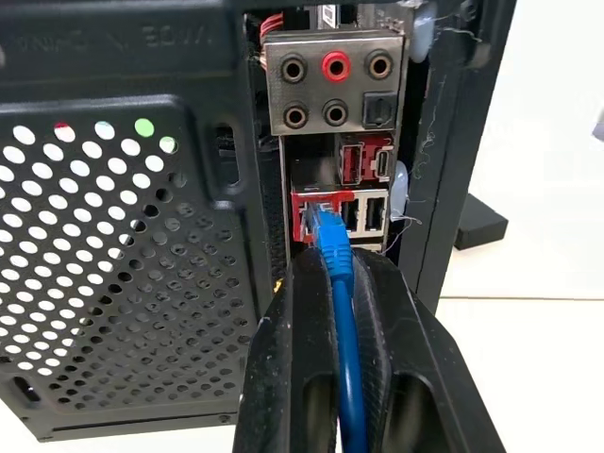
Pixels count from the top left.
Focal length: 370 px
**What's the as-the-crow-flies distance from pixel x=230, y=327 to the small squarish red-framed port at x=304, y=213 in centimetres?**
around 5.9 centimeters

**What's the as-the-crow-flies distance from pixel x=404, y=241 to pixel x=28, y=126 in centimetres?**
around 12.1 centimeters

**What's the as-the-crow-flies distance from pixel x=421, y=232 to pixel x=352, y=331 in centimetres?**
around 6.7 centimeters

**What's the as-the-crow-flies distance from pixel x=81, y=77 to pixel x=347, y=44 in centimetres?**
around 6.9 centimeters

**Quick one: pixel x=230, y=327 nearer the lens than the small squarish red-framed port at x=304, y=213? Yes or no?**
no

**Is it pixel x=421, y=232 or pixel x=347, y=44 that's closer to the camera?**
pixel x=347, y=44

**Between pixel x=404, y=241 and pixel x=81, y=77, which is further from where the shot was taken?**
pixel x=404, y=241

